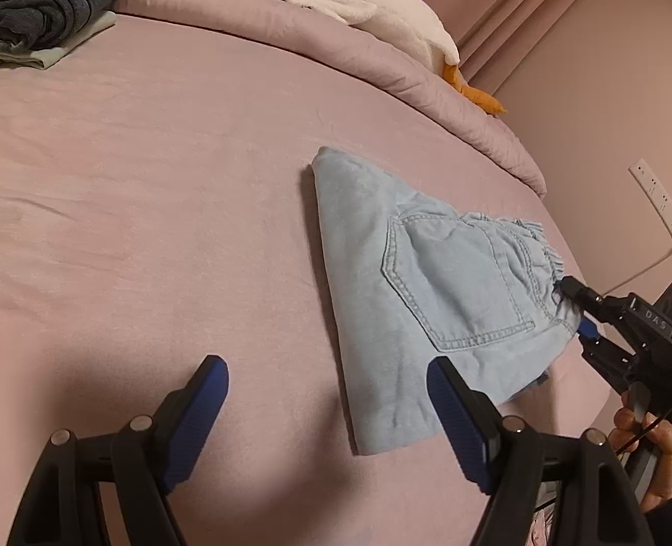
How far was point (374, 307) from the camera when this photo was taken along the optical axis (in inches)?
6.57

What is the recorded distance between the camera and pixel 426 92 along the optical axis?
1.780 feet

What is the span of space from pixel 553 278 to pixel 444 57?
2.399 ft

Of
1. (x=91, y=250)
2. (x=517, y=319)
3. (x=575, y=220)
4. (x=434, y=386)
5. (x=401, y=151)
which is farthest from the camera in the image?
(x=575, y=220)

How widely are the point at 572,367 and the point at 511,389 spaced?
31.0 centimetres

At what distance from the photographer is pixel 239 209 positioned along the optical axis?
19.7 centimetres

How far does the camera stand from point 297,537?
10.7 cm

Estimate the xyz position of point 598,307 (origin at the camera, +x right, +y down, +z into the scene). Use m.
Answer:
(0.204, 0.026, 0.177)

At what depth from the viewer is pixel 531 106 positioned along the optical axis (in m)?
1.181

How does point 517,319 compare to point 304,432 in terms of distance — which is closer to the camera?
point 304,432

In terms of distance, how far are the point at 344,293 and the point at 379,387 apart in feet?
0.186

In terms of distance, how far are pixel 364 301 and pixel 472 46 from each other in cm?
158.4

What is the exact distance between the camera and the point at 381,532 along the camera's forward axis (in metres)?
0.124

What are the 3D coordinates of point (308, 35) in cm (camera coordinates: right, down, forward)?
(-4.3, -39.5, 40.6)

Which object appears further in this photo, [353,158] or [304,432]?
[353,158]

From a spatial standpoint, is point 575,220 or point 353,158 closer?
point 353,158

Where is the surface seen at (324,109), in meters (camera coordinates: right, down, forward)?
(-0.014, -0.205, 0.352)

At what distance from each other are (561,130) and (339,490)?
62.39 inches

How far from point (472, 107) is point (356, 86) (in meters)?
0.381

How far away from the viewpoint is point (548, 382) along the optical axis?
29.2 centimetres

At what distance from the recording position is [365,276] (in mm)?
174

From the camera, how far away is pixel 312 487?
12.6cm

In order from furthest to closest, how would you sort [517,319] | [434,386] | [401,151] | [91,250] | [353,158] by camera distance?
[401,151]
[353,158]
[517,319]
[91,250]
[434,386]
